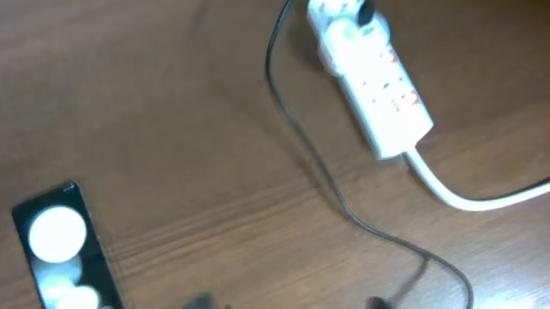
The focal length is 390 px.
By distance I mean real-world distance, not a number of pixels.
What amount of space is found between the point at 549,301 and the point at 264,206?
0.315m

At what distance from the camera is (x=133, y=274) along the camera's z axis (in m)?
0.391

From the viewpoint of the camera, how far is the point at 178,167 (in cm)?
42.5

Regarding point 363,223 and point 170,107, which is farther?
point 170,107

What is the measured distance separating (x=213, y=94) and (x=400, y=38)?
0.778 feet

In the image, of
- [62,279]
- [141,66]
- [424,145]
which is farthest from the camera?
[141,66]

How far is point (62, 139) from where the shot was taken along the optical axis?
1.433 feet

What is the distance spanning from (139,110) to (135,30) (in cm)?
10.7

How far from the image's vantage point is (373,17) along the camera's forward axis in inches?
16.27

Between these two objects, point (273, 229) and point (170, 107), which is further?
point (170, 107)

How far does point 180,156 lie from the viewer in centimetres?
42.9

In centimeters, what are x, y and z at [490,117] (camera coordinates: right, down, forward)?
(25.3, -4.3, 44.0)

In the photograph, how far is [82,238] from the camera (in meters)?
0.398

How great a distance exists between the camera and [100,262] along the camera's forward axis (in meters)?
0.391

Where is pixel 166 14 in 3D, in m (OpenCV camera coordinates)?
(-0.132, -0.171, 0.486)

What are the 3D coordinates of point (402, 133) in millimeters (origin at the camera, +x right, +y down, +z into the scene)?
(137, -23, 408)

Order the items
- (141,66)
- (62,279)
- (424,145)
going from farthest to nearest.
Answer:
(141,66), (424,145), (62,279)

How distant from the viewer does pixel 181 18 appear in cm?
48.4

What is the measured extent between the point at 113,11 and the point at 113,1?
0.014 metres

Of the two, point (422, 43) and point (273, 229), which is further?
point (422, 43)

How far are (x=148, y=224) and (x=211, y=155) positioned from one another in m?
0.098

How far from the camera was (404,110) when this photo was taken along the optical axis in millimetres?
415

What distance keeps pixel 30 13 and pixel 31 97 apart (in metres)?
0.113
